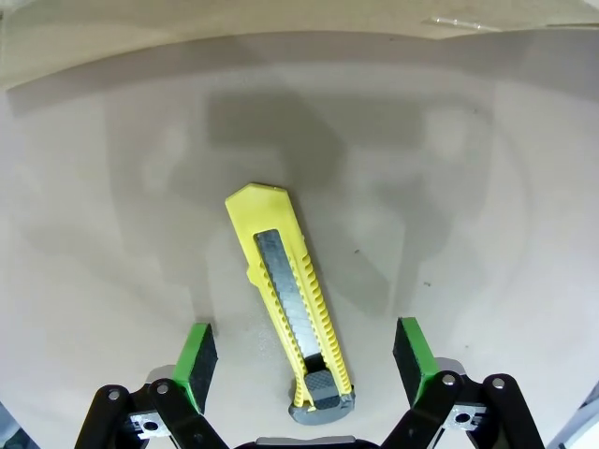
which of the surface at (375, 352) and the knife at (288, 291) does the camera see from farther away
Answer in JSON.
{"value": "surface at (375, 352)"}

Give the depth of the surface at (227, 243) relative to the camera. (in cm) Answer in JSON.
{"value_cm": 13.5}

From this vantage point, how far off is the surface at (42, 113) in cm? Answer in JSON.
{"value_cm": 10.4}

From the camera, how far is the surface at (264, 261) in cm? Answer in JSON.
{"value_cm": 13.2}

